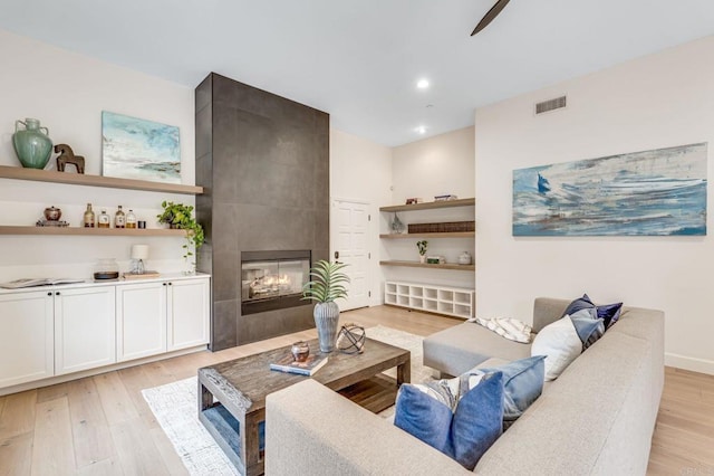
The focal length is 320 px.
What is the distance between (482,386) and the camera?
1.01 m

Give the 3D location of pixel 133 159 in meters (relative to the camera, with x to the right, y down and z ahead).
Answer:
(-2.49, -0.87, 3.60)

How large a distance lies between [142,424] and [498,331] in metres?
2.86

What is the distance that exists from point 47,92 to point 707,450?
5.96 metres

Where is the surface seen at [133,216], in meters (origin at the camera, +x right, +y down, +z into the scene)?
(-2.47, -0.24, 3.57)

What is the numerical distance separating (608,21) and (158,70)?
4527mm

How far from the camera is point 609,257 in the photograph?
357 cm

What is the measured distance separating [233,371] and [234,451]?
0.47 metres

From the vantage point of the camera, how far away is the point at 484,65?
11.7ft

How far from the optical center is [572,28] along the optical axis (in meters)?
2.92

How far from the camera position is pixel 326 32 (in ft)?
9.86

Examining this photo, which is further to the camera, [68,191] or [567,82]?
[567,82]

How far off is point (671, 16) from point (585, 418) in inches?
144

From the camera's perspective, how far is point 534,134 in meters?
4.12

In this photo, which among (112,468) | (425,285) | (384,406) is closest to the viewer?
(112,468)

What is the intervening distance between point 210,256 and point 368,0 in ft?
9.84

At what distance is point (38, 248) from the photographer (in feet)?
10.1

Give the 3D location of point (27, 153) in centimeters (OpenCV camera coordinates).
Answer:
(-295, -75, 290)

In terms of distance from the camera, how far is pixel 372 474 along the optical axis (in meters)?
0.73

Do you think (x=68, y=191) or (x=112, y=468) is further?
(x=68, y=191)

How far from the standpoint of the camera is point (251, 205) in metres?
4.04

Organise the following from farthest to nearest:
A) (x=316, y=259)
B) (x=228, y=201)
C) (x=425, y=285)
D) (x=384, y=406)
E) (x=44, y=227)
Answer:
(x=425, y=285), (x=316, y=259), (x=228, y=201), (x=44, y=227), (x=384, y=406)

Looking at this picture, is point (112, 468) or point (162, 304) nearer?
point (112, 468)
